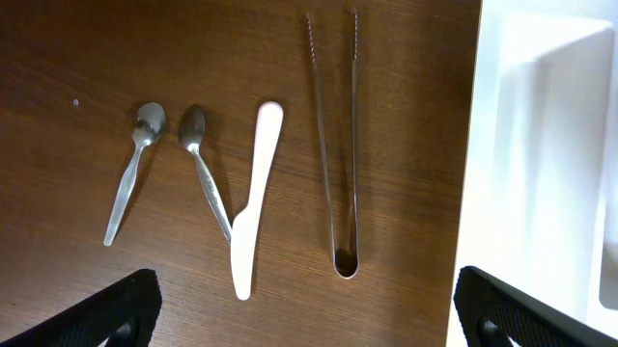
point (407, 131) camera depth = 0.272 m
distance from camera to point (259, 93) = 0.282 m
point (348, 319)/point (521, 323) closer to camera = point (521, 323)
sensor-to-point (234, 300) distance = 0.277 m
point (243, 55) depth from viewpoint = 0.284 m
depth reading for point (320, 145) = 0.276 m
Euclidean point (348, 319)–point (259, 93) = 0.213 m
